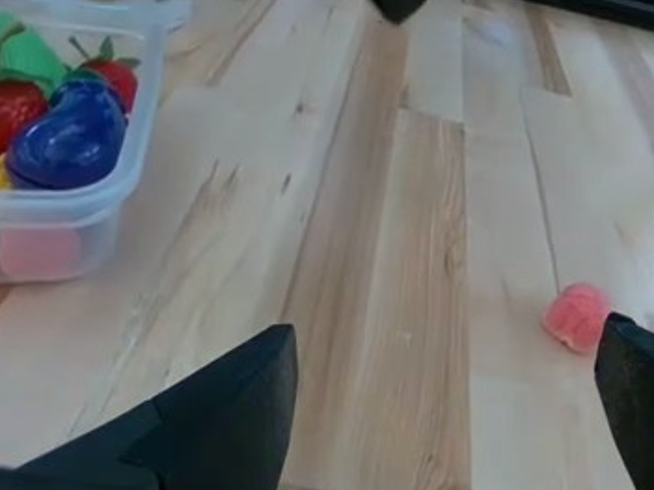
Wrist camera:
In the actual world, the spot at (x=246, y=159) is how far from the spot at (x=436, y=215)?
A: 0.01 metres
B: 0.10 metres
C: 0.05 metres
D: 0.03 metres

B

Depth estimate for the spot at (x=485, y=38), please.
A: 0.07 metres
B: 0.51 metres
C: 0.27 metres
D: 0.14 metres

B

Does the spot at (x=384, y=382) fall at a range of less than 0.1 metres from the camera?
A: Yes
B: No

B

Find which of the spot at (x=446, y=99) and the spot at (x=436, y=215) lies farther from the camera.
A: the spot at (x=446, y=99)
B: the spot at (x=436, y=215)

A

